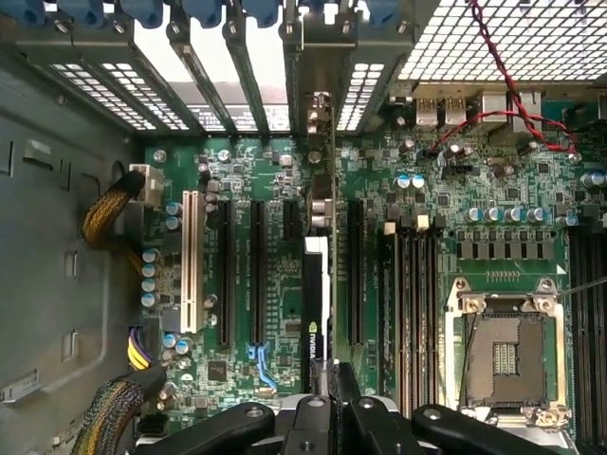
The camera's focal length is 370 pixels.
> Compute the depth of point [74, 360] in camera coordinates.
Point [74, 360] sits about 7.0 inches away.
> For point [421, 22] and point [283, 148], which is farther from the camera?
point [283, 148]
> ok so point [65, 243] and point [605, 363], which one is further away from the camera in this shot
Point [605, 363] is farther.
